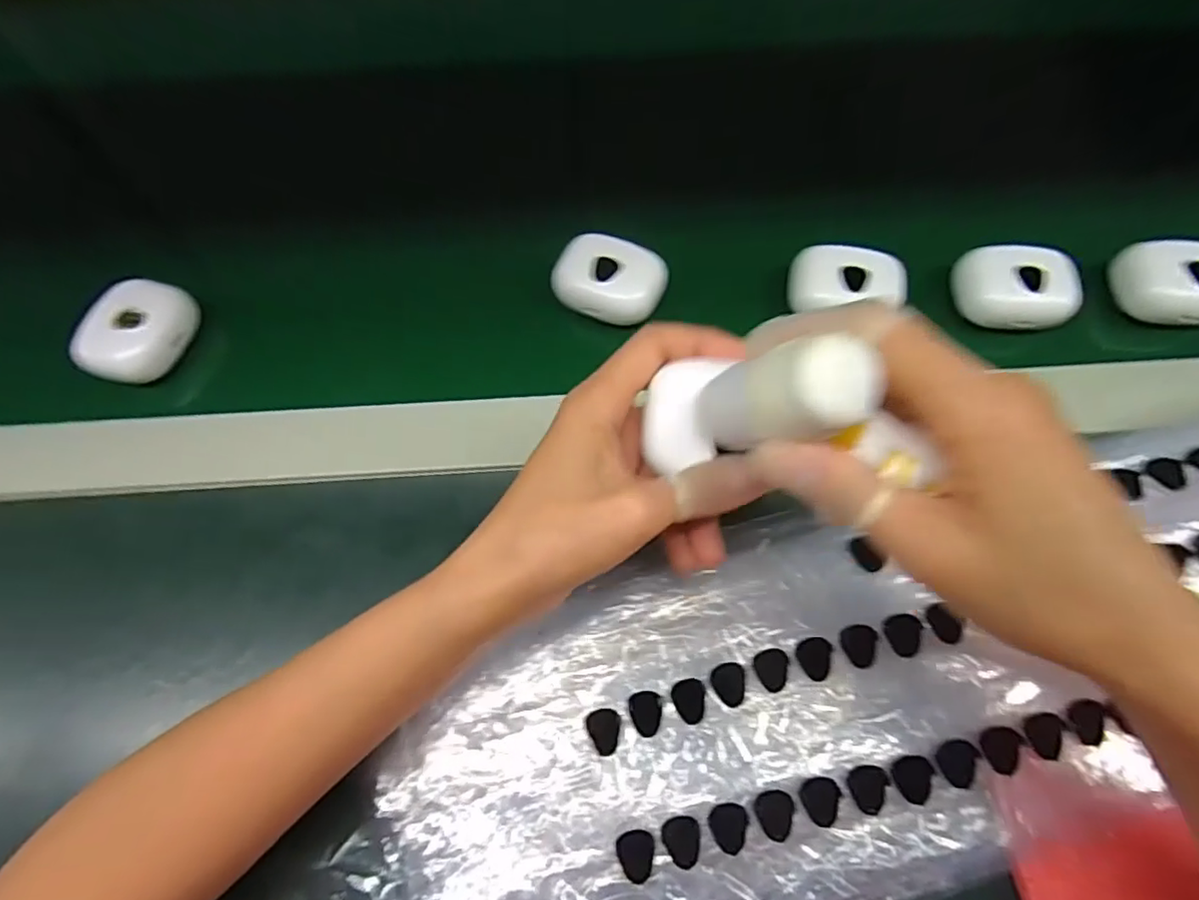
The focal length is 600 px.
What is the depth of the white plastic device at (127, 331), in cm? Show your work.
Edge pixels: (73, 332), (198, 331)
True span ≈ 7.0 cm
Span in pixels = √((198 - 73)² + (332 - 331)²) = 125 px
Distance = focal length × true span / span in pixels = 600 × 7.0 / 125 = 33.6 cm
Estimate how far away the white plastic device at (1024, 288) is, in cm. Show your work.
Edge pixels: (950, 288), (1082, 288)
True span ≈ 7.3 cm
Span in pixels = 1082 - 950 = 132 px
Distance = focal length × true span / span in pixels = 600 × 7.3 / 132 = 33.2 cm
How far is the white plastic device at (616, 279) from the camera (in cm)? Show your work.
Edge pixels: (556, 259), (660, 299)
True span ≈ 6.3 cm
Span in pixels = √((660 - 556)² + (299 - 259)²) = 111 px
Distance = focal length × true span / span in pixels = 600 × 6.3 / 111 = 34.1 cm
